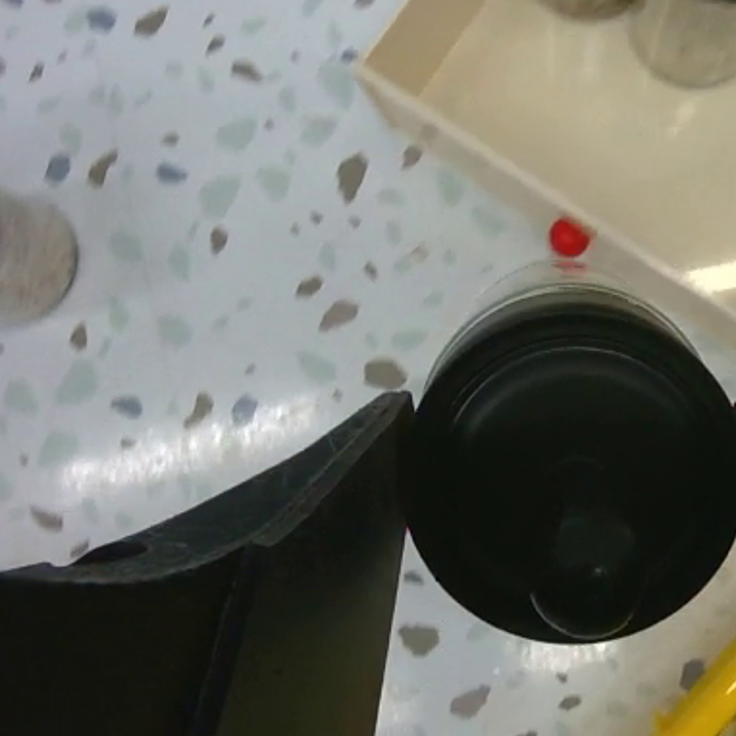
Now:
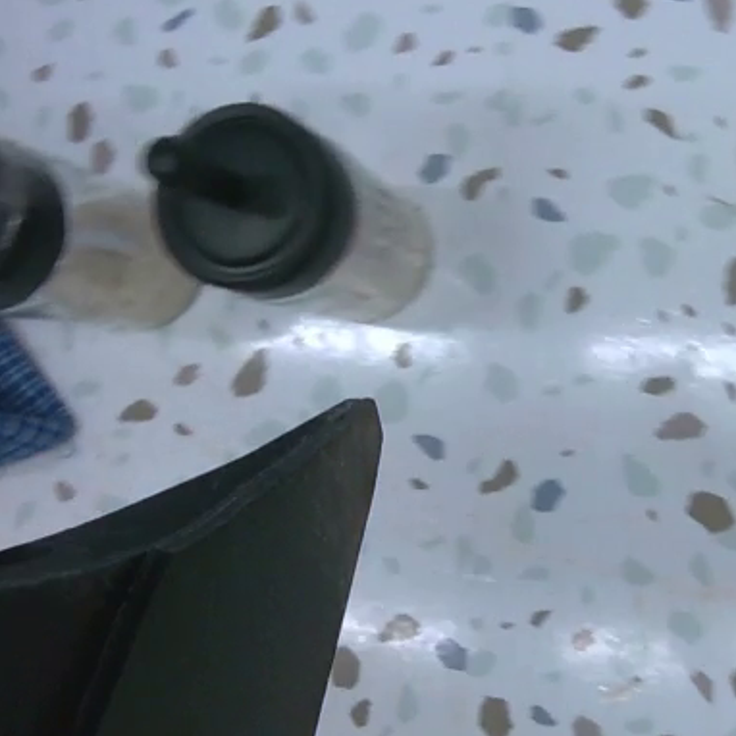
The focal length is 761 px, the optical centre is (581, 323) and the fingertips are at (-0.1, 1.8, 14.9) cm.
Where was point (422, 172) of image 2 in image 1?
[47, 175]
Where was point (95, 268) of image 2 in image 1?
out of view
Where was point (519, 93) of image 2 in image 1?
[115, 83]
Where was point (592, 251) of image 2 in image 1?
[219, 195]
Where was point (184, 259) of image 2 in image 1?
out of view
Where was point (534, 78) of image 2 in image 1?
[125, 66]
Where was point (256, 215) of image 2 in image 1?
out of view
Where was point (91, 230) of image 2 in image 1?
out of view
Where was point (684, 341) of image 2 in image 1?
[320, 245]
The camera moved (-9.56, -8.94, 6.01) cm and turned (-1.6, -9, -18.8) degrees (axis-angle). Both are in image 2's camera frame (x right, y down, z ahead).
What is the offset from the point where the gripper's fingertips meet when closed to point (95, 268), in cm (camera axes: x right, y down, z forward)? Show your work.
Same point in image 1: out of view, so can't triangulate
Depth by eye ~ 28.9 cm
Right of the camera ~ -18.7 cm
Down from the camera ~ -2.1 cm
Offset = (right, down, depth) - fingertips = (-18.7, -2.1, 28.9) - (-0.1, 1.8, 14.9) = (-18.6, -3.9, 14.0) cm
Between the fingers? no
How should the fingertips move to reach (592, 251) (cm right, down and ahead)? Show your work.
Same point in image 1: (219, 195)
Lens distortion: small
With the camera's turn undone = (219, 195) rotated by (1.6, 9, 18.8) degrees = (412, 95)
Shift in x = 412 - 592 = -180 px
Pixels from centre = 412 - 581 = -169 px
Depth = (focal length * move right - pixels from centre * move ahead) / shift = (761 * (-9.56) - (-169) * 6.01) / (-180) = (-7275.16 - (-1015.69)) / (-180) = -6259.47 / (-180) = 34.8 cm
Right of the camera = (x - centre x) * depth / focal length = (592 - 581) * 34.8 / 761 = 0.5 cm
Down from the camera = (y - centre y) * depth / focal length = (251 - 323) * 34.8 / 761 = -3.3 cm
Offset = (right, down, depth) - fingertips = (0.5, -3.3, 34.8) - (-0.1, 1.8, 14.9) = (0.6, -5.1, 19.9) cm
Between the fingers? no
